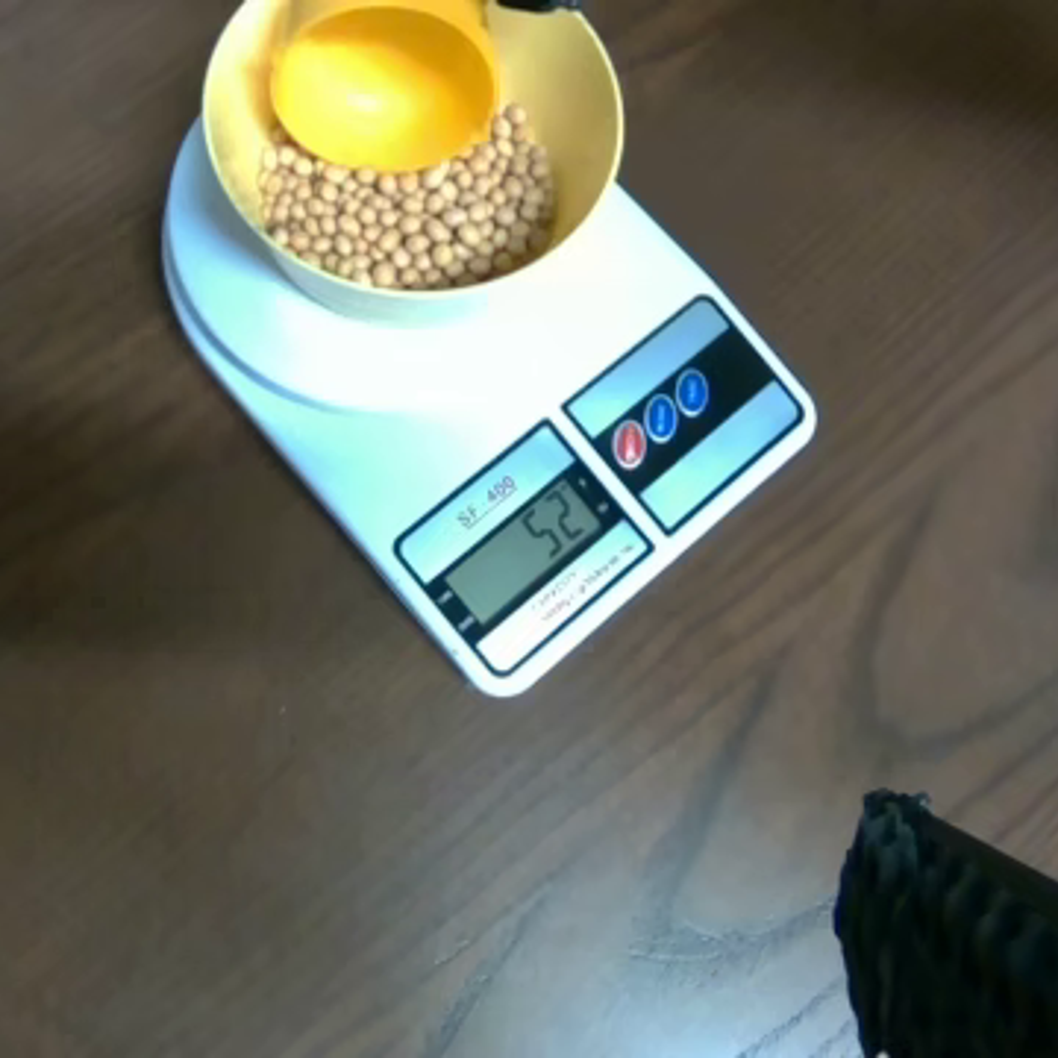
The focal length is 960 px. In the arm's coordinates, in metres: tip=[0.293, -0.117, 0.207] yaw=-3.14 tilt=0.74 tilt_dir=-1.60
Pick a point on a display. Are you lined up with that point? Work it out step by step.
Display: at (539, 530)
Where the gripper would land if lowered vertically: (378, 828)
Error right in the image ≈ 0.049 m
Error up in the image ≈ 0.092 m
Image right, in the arm's axes = (cos(yaw), sin(yaw)) = (cos(-3.14), sin(-3.14)) = (-1.000, -0.002)
Image up, in the arm's axes = (-sin(yaw), cos(yaw)) = (0.002, -1.000)
Move = error right × image right + error up × image up = 0.049 × (-1.000, -0.002) + 0.092 × (0.002, -1.000) = (-0.049, -0.092) m
Target = tip + move = (0.293, -0.117) + (-0.049, -0.092) = (0.244, -0.209) m
Distance to move = √((-0.049)² + (-0.092)²) = 0.104 m
Lined up (within 0.02 m)? 0.104 ≥ 0.02, so no
